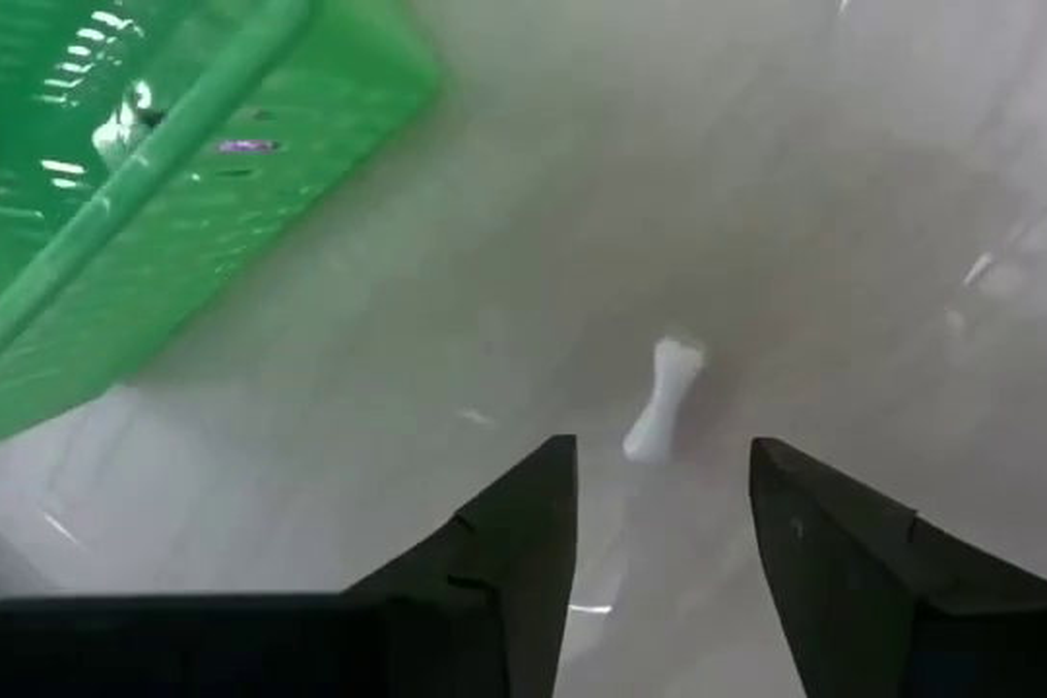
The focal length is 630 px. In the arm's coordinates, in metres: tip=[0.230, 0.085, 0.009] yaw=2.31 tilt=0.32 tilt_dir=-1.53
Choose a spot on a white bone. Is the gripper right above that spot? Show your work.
White bone: pixel (656, 398)
Spot straight below the gripper: (679, 439)
Offset right in the picture ≈ -0.005 m
Offset up in the picture ≈ 0.008 m
Picture right, in the arm's axes = (cos(yaw), sin(yaw)) = (cos(2.31), sin(2.31)) = (-0.674, 0.739)
Picture up, in the arm's axes = (-sin(yaw), cos(yaw)) = (-0.739, -0.674)
Move = offset right * picture right + offset up * picture up = -0.005 * (-0.674, 0.739) + 0.008 * (-0.739, -0.674) = (-0.003, -0.009) m
Goal = tip + move = (0.230, 0.085) + (-0.003, -0.009) = (0.227, 0.076) m
Length of the move = sqrt((-0.003)^2 + (-0.009)^2) = 0.009 m
Lined up (within 0.02 m)? 0.009 < 0.02, so yes
